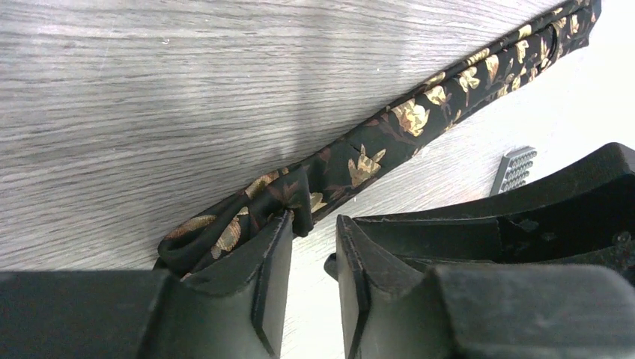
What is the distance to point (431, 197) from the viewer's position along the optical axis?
0.292m

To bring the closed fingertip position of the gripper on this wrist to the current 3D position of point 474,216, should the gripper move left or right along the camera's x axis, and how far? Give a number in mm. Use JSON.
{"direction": "right", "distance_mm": 71}

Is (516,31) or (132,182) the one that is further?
(516,31)

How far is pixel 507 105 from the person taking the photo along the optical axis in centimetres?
35.3

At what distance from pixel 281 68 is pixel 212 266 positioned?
8.6 centimetres

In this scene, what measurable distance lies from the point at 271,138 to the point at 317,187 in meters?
0.033

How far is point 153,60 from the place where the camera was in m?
0.100

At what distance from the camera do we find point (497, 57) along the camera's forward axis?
0.851 ft

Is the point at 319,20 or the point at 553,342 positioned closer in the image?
the point at 553,342

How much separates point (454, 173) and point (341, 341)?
0.183 meters

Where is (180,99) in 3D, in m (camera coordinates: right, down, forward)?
(-0.047, -0.028, 0.109)

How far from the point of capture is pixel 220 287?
6.6 cm

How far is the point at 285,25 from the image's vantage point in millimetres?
128

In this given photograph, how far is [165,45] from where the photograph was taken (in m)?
0.101

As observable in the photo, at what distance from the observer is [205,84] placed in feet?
0.373

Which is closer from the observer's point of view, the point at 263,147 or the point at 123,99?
the point at 123,99

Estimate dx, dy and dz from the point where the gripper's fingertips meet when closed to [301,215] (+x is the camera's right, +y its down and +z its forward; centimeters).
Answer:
(-0.5, -0.2, 0.1)

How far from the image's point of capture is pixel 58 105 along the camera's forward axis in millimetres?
87

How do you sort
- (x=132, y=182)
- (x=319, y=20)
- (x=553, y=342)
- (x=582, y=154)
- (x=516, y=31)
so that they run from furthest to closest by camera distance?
(x=582, y=154), (x=516, y=31), (x=319, y=20), (x=132, y=182), (x=553, y=342)

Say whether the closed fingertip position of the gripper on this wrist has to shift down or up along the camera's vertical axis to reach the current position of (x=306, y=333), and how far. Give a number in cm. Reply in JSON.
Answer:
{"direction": "down", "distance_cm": 8.6}

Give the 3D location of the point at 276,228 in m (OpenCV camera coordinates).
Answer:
(-0.015, 0.017, 0.119)

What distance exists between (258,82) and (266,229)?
5.8 cm

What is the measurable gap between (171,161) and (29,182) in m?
0.039

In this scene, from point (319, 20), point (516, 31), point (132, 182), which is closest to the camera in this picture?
point (132, 182)

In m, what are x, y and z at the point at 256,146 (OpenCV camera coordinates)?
(-0.026, -0.015, 0.138)

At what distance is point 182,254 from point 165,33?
0.247ft

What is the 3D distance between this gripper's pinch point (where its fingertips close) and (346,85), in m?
0.070
